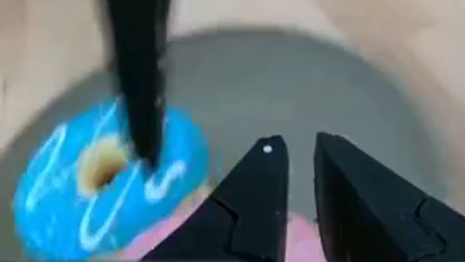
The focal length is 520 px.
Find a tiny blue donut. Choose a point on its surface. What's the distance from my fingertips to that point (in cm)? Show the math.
Where the fingertips would meet: at (294, 147), depth: about 11.0 cm
Tiny blue donut: at (89, 197), depth: about 21.3 cm
Ahead = object depth - fingertip depth = 21.3 - 11.0 = 10.3 cm
Right of the fingertips: about -7.5 cm
Down from the fingertips: about 3.9 cm
Total distance = sqrt(ahead^2 + right^2 + down^2) = sqrt(10.3^2 + (-7.5)^2 + 3.9^2) = 13.3 cm
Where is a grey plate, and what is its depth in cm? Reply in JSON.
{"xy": [262, 83], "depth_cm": 27.3}
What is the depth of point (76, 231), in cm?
20.5
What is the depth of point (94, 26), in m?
0.373
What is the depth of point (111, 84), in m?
0.283
